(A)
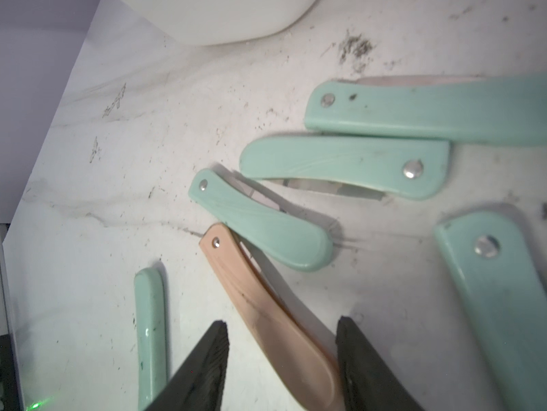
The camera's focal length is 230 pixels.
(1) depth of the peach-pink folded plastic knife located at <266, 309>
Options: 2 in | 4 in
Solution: 4 in
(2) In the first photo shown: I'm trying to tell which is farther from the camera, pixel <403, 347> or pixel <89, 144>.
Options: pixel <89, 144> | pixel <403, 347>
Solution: pixel <89, 144>
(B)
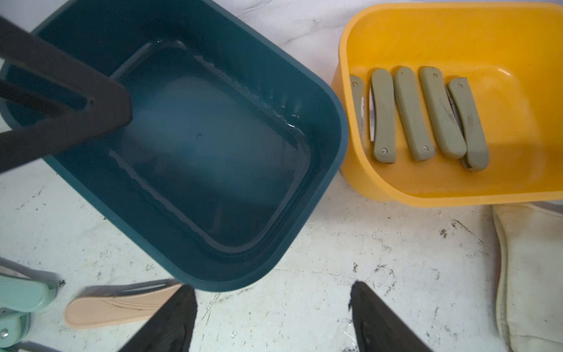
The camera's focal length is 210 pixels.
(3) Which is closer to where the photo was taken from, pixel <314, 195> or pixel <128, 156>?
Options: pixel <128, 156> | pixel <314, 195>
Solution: pixel <314, 195>
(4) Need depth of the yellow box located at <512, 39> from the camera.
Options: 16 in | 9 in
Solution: 9 in
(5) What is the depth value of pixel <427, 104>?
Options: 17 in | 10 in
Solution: 10 in
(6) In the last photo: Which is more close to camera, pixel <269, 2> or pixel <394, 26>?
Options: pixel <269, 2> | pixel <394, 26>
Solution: pixel <394, 26>
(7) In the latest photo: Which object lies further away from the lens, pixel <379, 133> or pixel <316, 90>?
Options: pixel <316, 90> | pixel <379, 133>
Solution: pixel <379, 133>
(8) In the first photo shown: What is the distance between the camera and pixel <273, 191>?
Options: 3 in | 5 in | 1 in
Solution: 5 in
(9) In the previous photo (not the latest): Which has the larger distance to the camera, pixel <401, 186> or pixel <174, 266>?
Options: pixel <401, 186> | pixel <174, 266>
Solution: pixel <174, 266>
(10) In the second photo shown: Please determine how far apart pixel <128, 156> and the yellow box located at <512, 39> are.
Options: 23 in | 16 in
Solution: 16 in
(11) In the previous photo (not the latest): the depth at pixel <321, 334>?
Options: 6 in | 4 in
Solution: 4 in
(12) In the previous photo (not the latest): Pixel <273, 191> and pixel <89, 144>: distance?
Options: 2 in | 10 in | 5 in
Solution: 10 in
